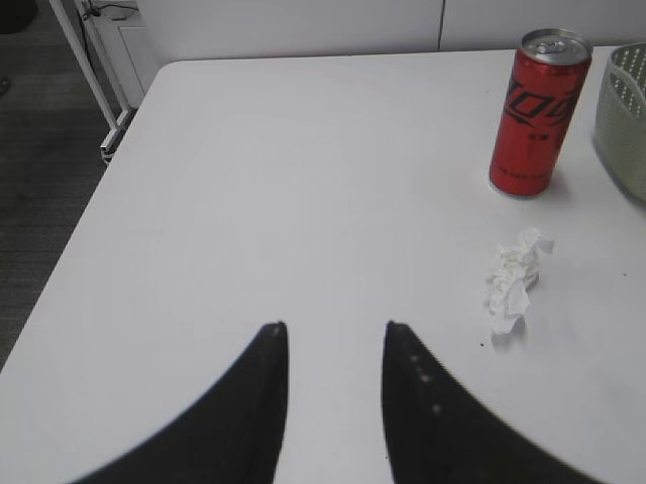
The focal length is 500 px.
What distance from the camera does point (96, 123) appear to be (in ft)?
6.305

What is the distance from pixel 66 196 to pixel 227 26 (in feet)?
4.054

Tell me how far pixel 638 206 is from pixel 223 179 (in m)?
0.392

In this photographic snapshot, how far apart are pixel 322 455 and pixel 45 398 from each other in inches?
8.36

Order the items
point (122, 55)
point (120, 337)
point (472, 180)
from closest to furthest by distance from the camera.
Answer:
point (120, 337)
point (472, 180)
point (122, 55)

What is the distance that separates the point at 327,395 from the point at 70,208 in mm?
1509

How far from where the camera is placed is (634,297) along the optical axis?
38.3 cm

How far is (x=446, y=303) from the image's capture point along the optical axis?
0.393 metres

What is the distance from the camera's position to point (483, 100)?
1.879ft

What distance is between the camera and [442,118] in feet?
1.822

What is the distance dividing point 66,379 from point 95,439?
0.059 m

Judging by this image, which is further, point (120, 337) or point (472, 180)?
point (472, 180)

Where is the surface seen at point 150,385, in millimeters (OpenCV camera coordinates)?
(-128, 119, 370)

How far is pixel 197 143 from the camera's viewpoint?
1.850 ft

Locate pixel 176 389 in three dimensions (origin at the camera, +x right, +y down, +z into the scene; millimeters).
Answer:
(-108, 120, 366)

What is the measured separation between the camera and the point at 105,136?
1.841 m

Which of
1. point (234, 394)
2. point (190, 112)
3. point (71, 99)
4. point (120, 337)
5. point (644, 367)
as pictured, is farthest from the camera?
point (71, 99)

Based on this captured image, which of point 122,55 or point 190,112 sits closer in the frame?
point 190,112

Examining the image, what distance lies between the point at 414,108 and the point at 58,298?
41.3cm

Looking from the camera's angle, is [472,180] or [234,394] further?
[472,180]

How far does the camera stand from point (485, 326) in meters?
0.377

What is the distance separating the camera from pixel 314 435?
335 mm

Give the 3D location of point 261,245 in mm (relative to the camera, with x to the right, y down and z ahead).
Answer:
(-56, 18, 452)
